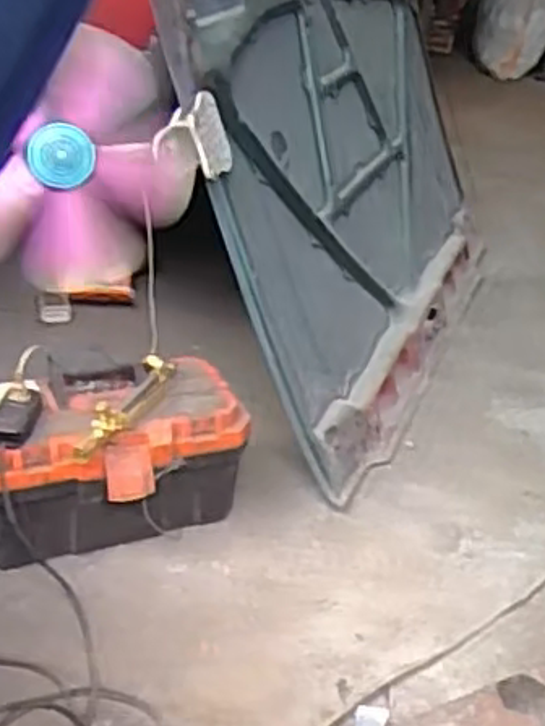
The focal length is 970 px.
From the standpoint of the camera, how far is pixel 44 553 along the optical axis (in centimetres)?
136.9

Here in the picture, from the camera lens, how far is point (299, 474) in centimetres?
158.7

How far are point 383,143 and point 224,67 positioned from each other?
29.70 inches

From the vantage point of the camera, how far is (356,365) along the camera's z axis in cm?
166.8

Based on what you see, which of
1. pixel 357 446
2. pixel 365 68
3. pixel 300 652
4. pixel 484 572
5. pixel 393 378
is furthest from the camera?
pixel 365 68

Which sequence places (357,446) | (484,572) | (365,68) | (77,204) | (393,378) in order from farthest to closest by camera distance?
(365,68) > (393,378) > (357,446) > (484,572) > (77,204)

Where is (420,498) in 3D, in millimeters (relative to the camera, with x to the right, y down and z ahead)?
(246, 222, 1595)

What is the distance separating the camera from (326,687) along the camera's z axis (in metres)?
1.244

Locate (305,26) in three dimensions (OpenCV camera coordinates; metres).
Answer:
(0.059, -0.599, 1.687)

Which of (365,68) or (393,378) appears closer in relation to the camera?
(393,378)

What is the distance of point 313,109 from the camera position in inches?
67.32

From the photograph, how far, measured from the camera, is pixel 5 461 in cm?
127.9

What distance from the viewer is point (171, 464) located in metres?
1.365

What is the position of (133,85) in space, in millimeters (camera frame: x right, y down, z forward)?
(-165, -334, 1155)

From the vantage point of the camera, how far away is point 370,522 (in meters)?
1.532

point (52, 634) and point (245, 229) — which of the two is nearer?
point (52, 634)

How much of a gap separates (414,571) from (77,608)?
1.584 feet

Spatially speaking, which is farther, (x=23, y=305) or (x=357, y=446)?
(x=23, y=305)

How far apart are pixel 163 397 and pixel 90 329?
698 millimetres

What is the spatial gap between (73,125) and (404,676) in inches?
31.20

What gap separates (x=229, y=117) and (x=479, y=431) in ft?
2.579

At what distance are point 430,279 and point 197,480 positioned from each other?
34.56 inches

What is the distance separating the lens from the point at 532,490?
5.403ft
